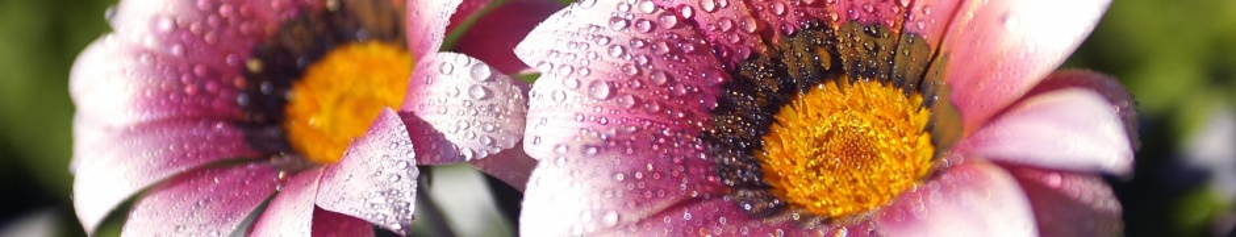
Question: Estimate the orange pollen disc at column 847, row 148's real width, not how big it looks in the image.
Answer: 1.7 centimeters

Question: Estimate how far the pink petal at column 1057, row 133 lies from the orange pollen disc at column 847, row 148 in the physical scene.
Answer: 3.7 centimeters

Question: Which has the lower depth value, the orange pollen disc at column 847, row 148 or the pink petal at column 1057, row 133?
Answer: the pink petal

